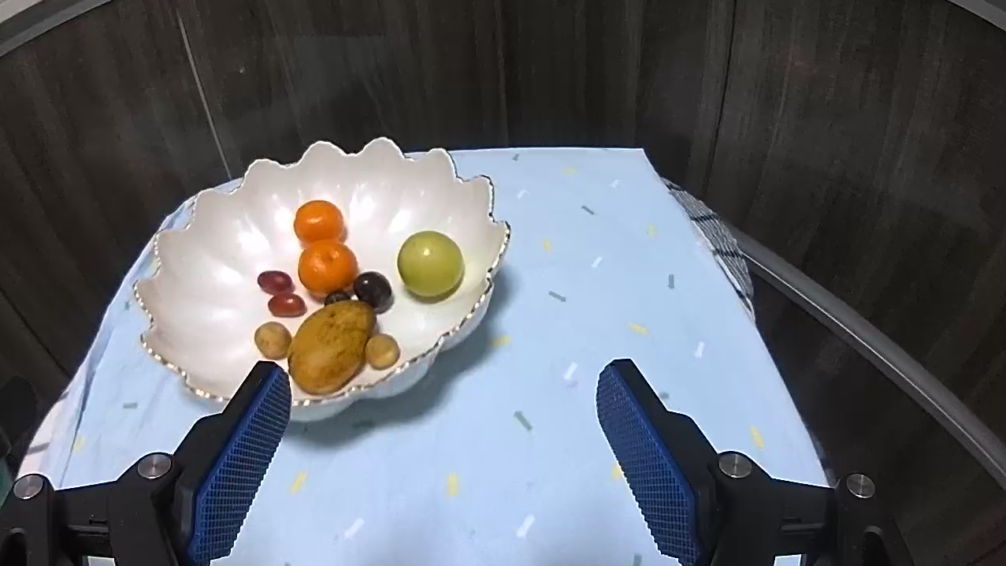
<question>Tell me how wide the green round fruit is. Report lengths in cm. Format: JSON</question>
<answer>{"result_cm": 5}</answer>
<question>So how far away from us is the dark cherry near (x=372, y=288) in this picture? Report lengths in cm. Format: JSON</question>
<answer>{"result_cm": 35}</answer>
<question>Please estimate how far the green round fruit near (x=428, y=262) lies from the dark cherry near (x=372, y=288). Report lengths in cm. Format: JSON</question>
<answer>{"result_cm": 5}</answer>
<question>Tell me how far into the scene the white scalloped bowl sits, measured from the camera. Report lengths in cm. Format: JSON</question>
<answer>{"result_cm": 36}</answer>
